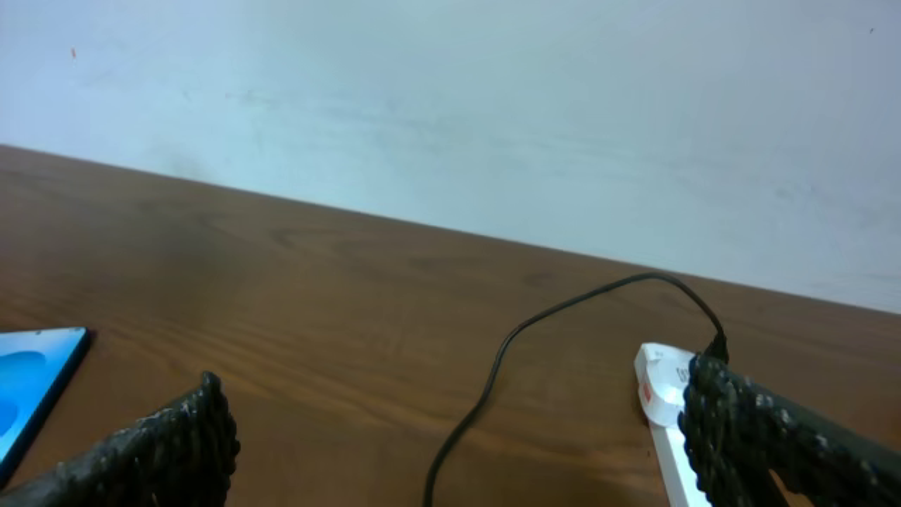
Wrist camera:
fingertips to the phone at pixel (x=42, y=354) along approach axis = 22.5cm.
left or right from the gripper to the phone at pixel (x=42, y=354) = Left.
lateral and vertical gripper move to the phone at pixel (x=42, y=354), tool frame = 32.9cm left / 15.8cm down.
